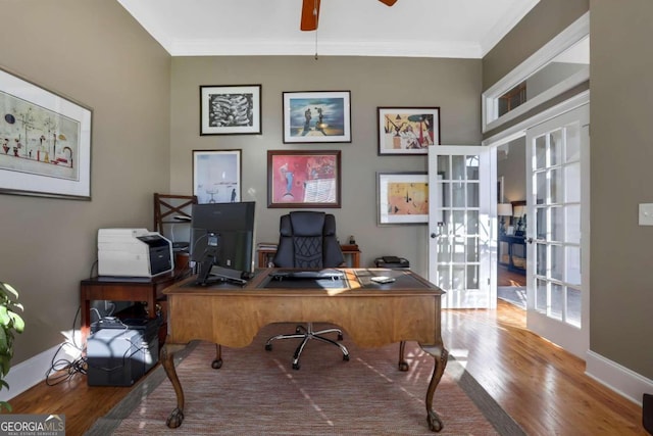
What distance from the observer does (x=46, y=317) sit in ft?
6.63

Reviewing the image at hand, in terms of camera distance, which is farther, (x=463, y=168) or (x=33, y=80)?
(x=463, y=168)

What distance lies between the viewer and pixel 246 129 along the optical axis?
11.9 feet

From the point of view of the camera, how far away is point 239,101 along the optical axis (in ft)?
11.9

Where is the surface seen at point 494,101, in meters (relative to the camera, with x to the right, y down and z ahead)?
(2.11, -1.46, 3.63)

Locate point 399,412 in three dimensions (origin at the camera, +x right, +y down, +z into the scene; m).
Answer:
(0.42, 1.12, 1.66)

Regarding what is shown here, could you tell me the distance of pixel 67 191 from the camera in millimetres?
2148

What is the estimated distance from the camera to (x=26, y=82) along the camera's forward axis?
1.87m

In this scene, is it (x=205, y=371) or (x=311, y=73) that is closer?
(x=205, y=371)

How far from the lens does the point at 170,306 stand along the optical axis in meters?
1.54

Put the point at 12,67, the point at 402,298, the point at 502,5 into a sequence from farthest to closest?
1. the point at 502,5
2. the point at 12,67
3. the point at 402,298

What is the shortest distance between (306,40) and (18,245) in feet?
11.1

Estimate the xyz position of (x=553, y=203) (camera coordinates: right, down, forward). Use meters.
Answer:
(2.09, -0.13, 2.65)

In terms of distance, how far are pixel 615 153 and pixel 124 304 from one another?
416 cm

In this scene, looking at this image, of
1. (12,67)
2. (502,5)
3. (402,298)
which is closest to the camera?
(402,298)

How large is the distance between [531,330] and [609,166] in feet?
5.71

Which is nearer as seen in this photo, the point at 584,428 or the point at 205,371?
the point at 584,428

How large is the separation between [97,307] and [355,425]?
228 cm

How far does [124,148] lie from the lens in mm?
2797

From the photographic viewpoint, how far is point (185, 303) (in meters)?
1.54

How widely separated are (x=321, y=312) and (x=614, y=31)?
2.65 metres

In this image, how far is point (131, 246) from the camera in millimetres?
2291

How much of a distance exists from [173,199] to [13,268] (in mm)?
1852
